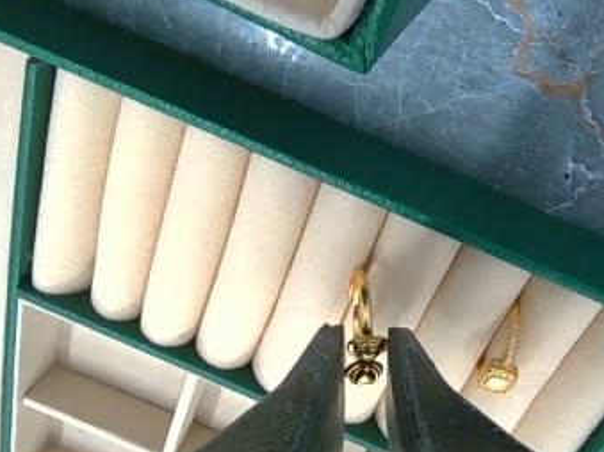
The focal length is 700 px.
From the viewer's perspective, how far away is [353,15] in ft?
0.273

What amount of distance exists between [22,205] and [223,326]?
53 millimetres

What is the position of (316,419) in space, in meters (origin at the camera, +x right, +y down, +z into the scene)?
(0.002, 0.026, 0.094)

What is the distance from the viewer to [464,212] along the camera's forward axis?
0.140 meters

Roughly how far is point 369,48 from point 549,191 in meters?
0.078

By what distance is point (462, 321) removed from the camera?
151 mm

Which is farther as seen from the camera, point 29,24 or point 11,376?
point 11,376

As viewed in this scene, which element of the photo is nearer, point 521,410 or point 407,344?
point 407,344

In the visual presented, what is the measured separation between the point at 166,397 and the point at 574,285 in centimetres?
12.1

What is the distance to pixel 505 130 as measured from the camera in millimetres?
147

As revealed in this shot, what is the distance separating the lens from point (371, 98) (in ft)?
0.504

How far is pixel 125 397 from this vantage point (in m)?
0.207

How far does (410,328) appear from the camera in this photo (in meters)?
0.154

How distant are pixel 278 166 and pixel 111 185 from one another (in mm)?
38

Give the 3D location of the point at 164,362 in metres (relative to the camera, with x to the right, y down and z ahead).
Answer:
(-0.037, 0.037, 0.195)

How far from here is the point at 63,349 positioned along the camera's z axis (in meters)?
0.205

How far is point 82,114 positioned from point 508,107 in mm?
90

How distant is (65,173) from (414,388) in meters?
0.095

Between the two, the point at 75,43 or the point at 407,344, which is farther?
the point at 75,43

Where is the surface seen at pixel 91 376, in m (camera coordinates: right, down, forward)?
(-0.062, 0.045, 0.213)

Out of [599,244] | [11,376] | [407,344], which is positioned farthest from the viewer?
[11,376]

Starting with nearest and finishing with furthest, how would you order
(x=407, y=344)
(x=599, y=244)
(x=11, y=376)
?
(x=407, y=344) → (x=599, y=244) → (x=11, y=376)

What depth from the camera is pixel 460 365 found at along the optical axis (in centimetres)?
15.8
